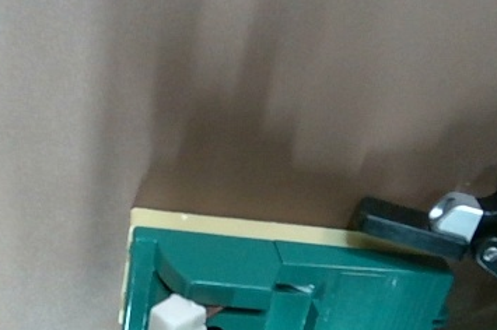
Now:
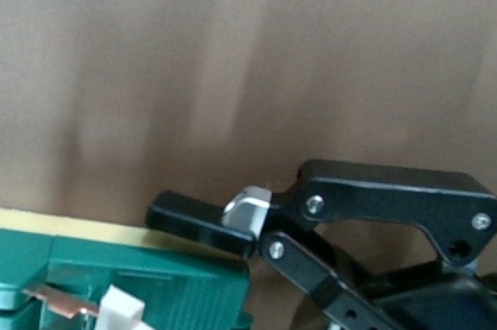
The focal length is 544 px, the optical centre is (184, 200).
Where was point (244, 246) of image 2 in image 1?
[454, 249]
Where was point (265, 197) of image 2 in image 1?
[475, 204]
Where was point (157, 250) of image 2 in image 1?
[361, 251]
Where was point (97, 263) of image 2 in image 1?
[321, 265]
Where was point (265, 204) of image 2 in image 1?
[478, 212]
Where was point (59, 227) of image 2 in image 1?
[273, 231]
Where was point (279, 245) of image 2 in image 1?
[493, 249]
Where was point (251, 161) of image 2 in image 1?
[444, 165]
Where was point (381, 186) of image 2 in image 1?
out of view
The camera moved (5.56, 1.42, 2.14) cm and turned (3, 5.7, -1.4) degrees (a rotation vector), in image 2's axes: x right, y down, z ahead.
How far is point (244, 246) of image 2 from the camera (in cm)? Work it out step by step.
Same point in image 1: (454, 249)
Lens distortion: small
Corrected for the turn = (454, 249) rotated by (-3, -5.7, 1.4) degrees = (389, 281)
Parallax in x = 389 - 244 = 145 px
Pixels from centre = 389 - 184 = 205 px
Depth = (focal length · move right - pixels from centre · move ahead) / parallax = (544 · 5.56 - 205 · 2.14) / 145 = (3024.64 - 438.7) / 145 = 2585.94 / 145 = 17.8 cm
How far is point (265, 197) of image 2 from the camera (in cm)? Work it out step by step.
Same point in image 1: (475, 204)
Lens distortion: small
Corrected for the turn = (475, 204) rotated by (-3, -5.7, 1.4) degrees = (409, 238)
Parallax in x = 409 - 265 = 144 px
Pixels from centre = 409 - 184 = 225 px
Depth = (focal length · move right - pixels from centre · move ahead) / parallax = (544 · 5.56 - 225 · 2.14) / 144 = (3024.64 - 481.5) / 144 = 2543.14 / 144 = 17.7 cm
